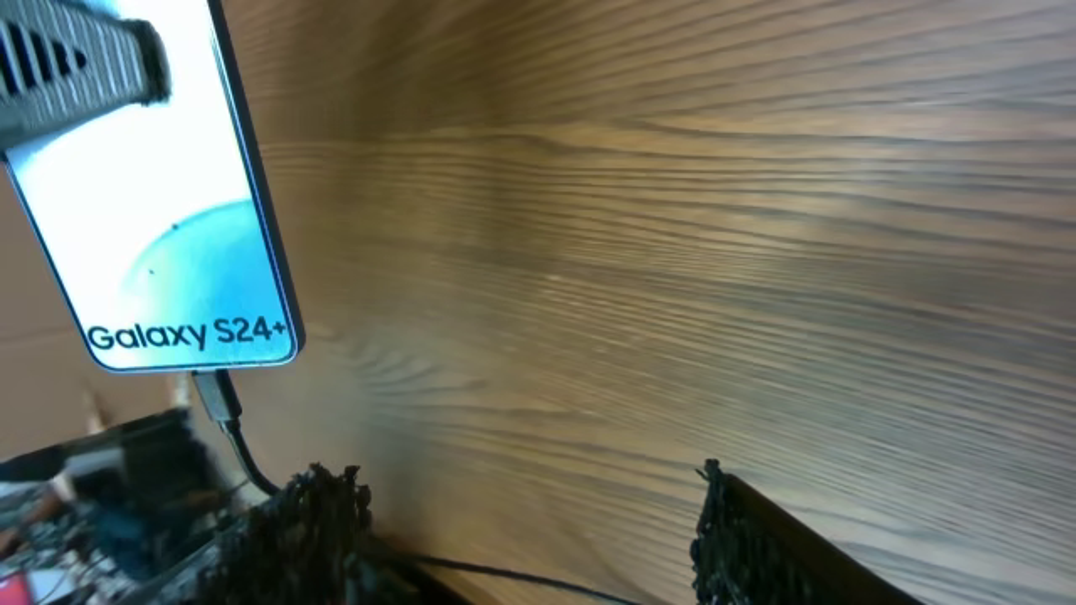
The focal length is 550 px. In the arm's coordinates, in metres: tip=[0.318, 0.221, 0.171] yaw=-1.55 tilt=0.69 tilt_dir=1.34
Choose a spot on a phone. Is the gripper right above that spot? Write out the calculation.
Phone: pixel (140, 185)
Where the gripper would land: (800, 295)
Error right in the picture ≈ -0.144 m
Error up in the picture ≈ 0.049 m
Picture right, in the arm's axes = (cos(yaw), sin(yaw)) = (cos(-1.55), sin(-1.55)) = (0.021, -1.000)
Picture up, in the arm's axes = (-sin(yaw), cos(yaw)) = (1.000, 0.021)
Move = error right * picture right + error up * picture up = -0.144 * (0.021, -1.000) + 0.049 * (1.000, 0.021) = (0.046, 0.145) m
Target = tip + move = (0.318, 0.221) + (0.046, 0.145) = (0.364, 0.366) m
Distance to move = sqrt(0.046^2 + 0.145^2) = 0.152 m
Lined up (within 0.02 m)? 0.152 >= 0.02, so no
